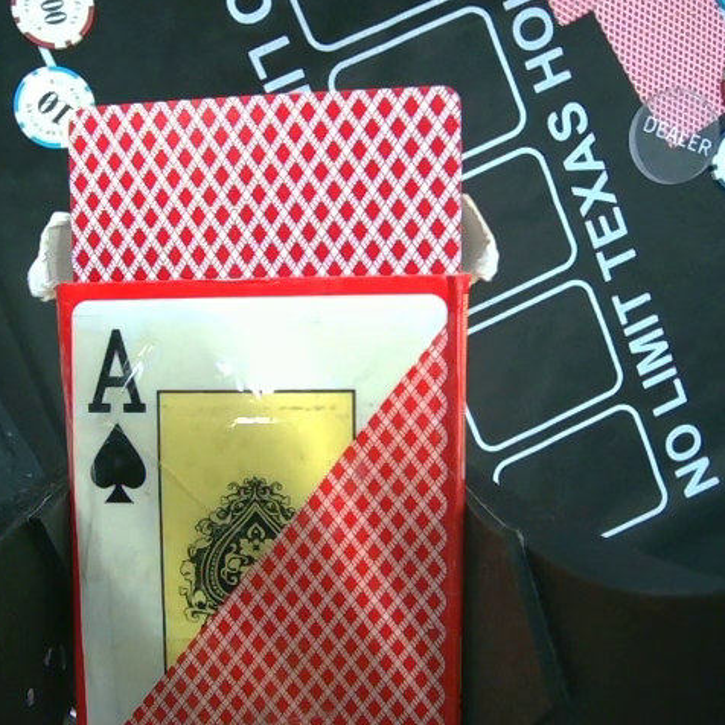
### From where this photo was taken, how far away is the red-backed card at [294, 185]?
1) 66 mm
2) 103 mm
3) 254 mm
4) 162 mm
2

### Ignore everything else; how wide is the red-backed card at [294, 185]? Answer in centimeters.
2.8 cm

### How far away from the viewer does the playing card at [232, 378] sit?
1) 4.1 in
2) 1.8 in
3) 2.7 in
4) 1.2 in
1

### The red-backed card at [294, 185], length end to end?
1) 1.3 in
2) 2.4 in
2

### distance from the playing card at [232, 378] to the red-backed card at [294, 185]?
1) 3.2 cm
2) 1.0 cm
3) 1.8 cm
1

